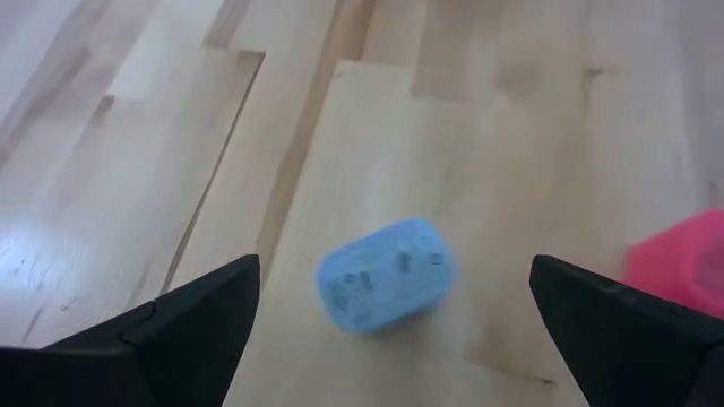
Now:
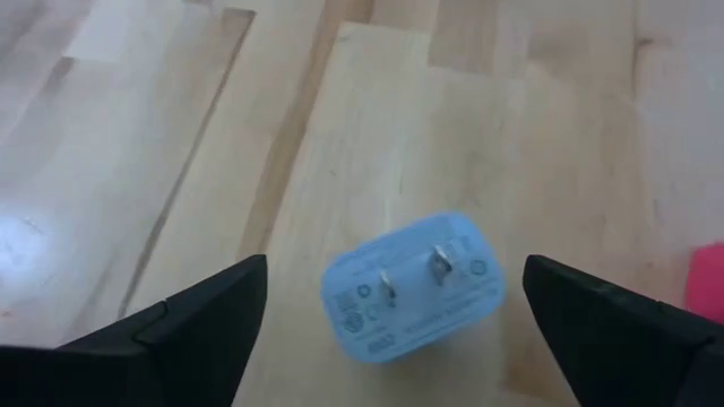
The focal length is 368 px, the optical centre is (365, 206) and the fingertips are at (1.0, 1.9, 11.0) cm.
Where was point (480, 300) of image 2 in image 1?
[437, 283]
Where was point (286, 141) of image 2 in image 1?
[292, 162]
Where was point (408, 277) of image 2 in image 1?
[382, 267]
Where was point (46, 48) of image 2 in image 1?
[93, 86]
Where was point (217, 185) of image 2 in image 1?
[235, 200]
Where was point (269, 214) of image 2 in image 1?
[279, 222]
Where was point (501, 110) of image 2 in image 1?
[471, 130]
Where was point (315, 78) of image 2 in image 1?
[315, 108]
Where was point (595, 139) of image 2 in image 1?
[550, 154]
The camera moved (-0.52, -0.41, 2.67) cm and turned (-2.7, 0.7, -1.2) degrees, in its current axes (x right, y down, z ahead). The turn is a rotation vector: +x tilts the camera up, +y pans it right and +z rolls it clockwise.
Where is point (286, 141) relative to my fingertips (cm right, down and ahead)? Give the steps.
In image 1: (292, 162)
Lens distortion: small
With the camera's turn undone = (292, 162) rotated by (2.7, -0.7, 1.2) degrees = (288, 143)
Disparity in x = 288 - 286 = 2 px, too small to triangulate
Depth by eye ≈ 14.3 cm
Right of the camera = (x - centre x) * depth / focal length = (286 - 365) * 14.3 / 368 = -3.1 cm
Down from the camera = (y - centre y) * depth / focal length = (141 - 206) * 14.3 / 368 = -2.5 cm
Offset = (right, down, depth) - fingertips = (-3.1, -2.5, 14.3) - (1.0, 1.9, 11.0) = (-4.1, -4.4, 3.3) cm
Between the fingers? no
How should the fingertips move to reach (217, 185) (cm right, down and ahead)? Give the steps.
In image 1: (235, 200)
Lens distortion: small
With the camera's turn undone = (235, 200) rotated by (2.7, -0.7, 1.2) degrees = (230, 180)
Disparity in x = 230 - 217 = 13 px
Pixels from centre = 230 - 365 = -135 px
Depth = (focal length * move right - pixels from centre * move ahead) / disparity = (368 * (-0.52) - (-135) * 2.67) / 13 = (-191.36 - (-360.45)) / 13 = 169.09 / 13 = 13.0 cm
Right of the camera = (x - centre x) * depth / focal length = (217 - 365) * 13.0 / 368 = -5.2 cm
Down from the camera = (y - centre y) * depth / focal length = (185 - 206) * 13.0 / 368 = -0.7 cm
Offset = (right, down, depth) - fingertips = (-5.2, -0.7, 13.0) - (1.0, 1.9, 11.0) = (-6.2, -2.6, 2.0) cm
Between the fingers? no
